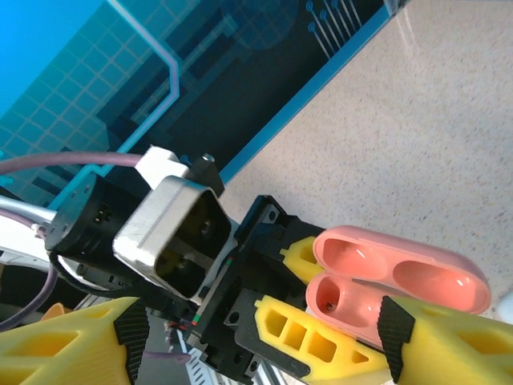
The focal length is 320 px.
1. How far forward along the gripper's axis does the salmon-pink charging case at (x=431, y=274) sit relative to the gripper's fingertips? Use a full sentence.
The axial distance from the jaws to the salmon-pink charging case at (x=431, y=274) is 18mm.
